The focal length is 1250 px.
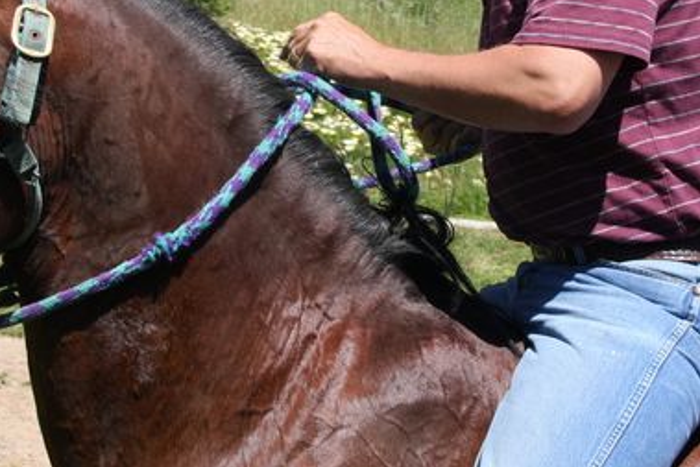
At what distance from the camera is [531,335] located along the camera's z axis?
2.26 m

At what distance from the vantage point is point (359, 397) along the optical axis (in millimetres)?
2162

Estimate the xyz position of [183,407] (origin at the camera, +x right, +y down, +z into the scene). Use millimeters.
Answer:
(-276, 288, 2126)

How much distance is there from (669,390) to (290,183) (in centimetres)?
74

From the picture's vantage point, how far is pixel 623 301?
7.14 ft

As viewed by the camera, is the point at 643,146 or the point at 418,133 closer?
the point at 643,146

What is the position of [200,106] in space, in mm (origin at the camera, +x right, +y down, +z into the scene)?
(-257, -220, 2152)

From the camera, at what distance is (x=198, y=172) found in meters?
2.13

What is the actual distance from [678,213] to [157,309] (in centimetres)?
91

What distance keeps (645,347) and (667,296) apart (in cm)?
11

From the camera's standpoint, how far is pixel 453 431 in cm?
218

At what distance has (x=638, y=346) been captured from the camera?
2121mm

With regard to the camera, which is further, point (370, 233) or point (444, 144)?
point (444, 144)

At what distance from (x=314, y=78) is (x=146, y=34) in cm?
31

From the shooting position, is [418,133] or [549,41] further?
[418,133]

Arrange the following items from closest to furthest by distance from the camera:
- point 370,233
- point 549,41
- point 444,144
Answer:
point 549,41, point 370,233, point 444,144

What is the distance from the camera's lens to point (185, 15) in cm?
223

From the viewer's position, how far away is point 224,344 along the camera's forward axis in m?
2.14

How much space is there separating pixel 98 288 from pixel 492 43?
0.84 meters

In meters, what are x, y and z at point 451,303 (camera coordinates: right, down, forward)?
(0.19, 0.13, 2.38)

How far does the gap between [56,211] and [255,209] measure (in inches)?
13.1

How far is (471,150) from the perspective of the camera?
261 centimetres

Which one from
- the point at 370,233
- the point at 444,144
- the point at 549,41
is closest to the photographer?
the point at 549,41
